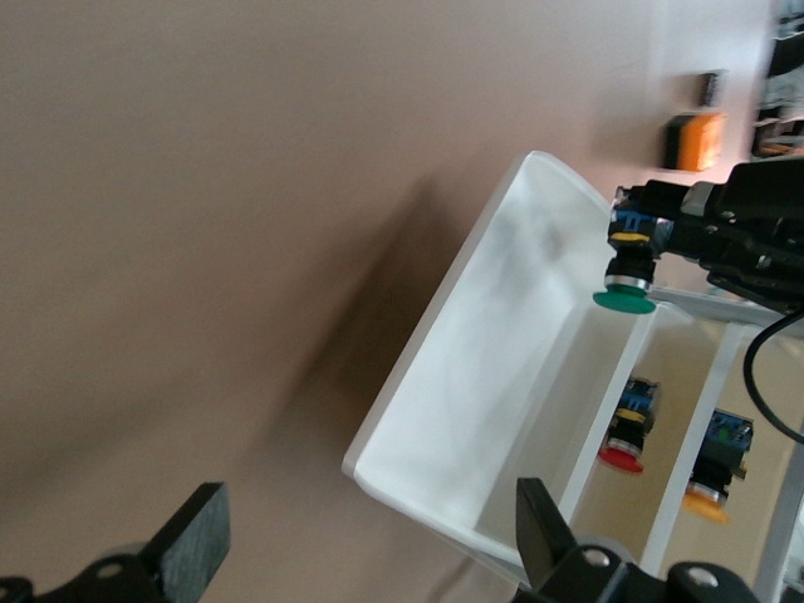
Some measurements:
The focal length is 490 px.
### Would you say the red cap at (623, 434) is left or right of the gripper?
Right.

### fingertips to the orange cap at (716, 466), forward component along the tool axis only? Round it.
20 cm.

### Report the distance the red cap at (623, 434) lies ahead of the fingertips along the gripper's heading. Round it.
25 cm.

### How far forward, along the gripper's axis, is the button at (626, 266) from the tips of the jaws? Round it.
20 cm.

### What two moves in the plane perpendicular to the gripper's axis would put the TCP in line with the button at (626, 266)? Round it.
Right: 17 cm, up: 7 cm.

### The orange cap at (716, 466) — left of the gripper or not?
No.

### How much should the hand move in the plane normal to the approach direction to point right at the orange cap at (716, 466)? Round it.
Right: 25 cm, down: 8 cm.

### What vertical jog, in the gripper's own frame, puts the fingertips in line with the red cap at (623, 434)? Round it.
Down: 7 cm.

